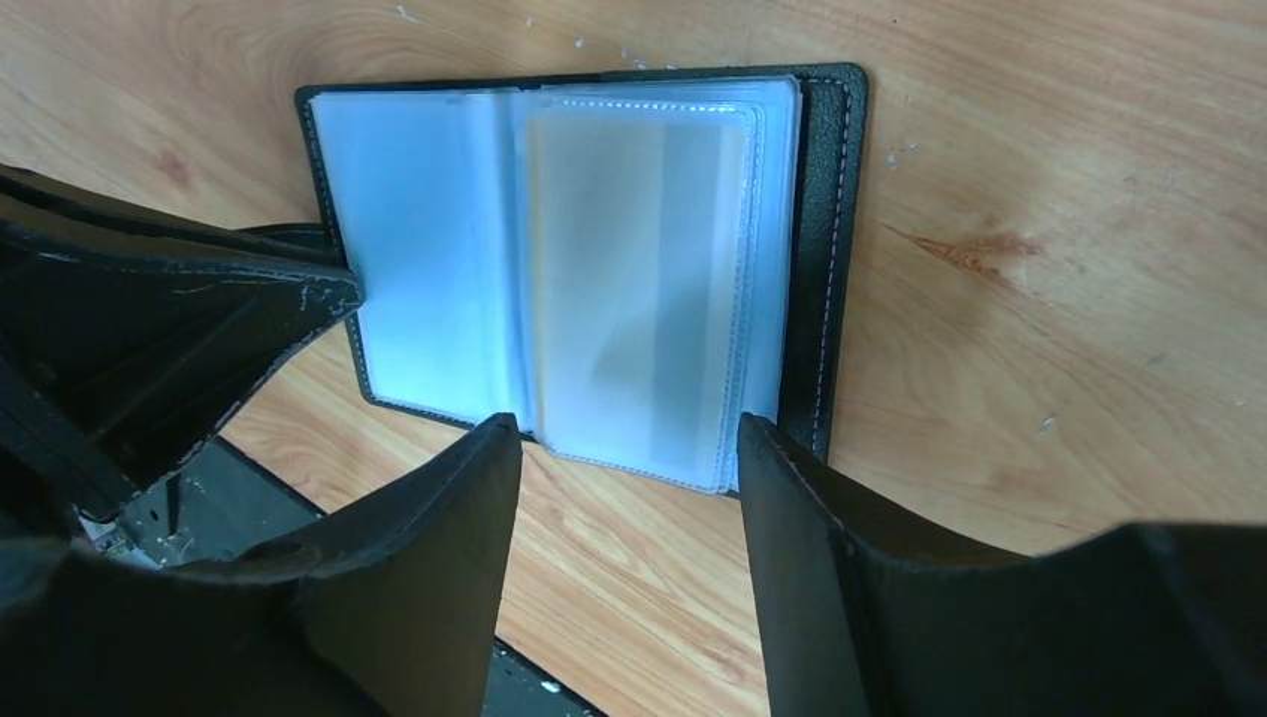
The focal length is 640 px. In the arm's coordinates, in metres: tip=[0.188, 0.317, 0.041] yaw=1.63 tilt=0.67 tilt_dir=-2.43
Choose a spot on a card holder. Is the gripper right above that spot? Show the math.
Card holder: pixel (583, 227)
Spot straight below the gripper: (639, 398)
Offset right in the picture ≈ -0.014 m
Offset up in the picture ≈ 0.043 m
Picture right, in the arm's axes = (cos(yaw), sin(yaw)) = (cos(1.63), sin(1.63)) = (-0.059, 0.998)
Picture up, in the arm's axes = (-sin(yaw), cos(yaw)) = (-0.998, -0.059)
Move = offset right · picture right + offset up · picture up = -0.014 · (-0.059, 0.998) + 0.043 · (-0.998, -0.059) = (-0.042, -0.017) m
Goal = tip + move = (0.188, 0.317) + (-0.042, -0.017) = (0.146, 0.300) m
Distance to move = √((-0.042)² + (-0.017)²) = 0.045 m
Lined up (within 0.02 m)? 0.045 ≥ 0.02, so no
